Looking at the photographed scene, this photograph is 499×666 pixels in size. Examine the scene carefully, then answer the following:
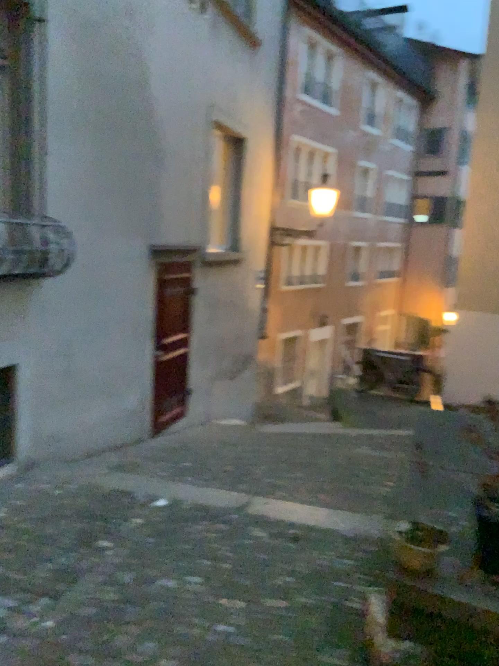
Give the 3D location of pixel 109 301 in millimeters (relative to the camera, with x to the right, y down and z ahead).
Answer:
(-1199, -205, 4793)

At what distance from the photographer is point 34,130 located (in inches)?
154

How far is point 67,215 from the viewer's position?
4.21 meters

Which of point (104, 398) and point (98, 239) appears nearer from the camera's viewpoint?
point (98, 239)

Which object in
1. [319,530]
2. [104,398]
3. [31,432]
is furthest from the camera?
[104,398]

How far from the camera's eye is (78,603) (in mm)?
2344

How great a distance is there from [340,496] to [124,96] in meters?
3.65

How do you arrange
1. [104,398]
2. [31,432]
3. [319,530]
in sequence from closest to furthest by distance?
[319,530] → [31,432] → [104,398]

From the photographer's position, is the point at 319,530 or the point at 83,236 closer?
the point at 319,530

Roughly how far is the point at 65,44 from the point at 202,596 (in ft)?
12.0

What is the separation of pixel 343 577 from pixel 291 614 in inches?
19.0

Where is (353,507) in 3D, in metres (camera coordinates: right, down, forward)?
(0.77, 1.33, 4.10)

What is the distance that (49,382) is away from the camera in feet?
14.3

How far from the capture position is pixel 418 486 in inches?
98.4

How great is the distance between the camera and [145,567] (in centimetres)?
273

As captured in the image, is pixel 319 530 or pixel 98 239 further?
pixel 98 239

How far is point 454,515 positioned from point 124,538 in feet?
5.99

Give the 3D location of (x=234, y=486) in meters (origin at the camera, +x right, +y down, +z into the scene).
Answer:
(-0.12, 1.28, 4.44)

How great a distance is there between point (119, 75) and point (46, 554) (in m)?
3.53

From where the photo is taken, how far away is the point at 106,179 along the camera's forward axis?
4.48 meters

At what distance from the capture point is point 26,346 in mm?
4188

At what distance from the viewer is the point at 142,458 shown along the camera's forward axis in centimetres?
482

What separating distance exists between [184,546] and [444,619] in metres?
1.54
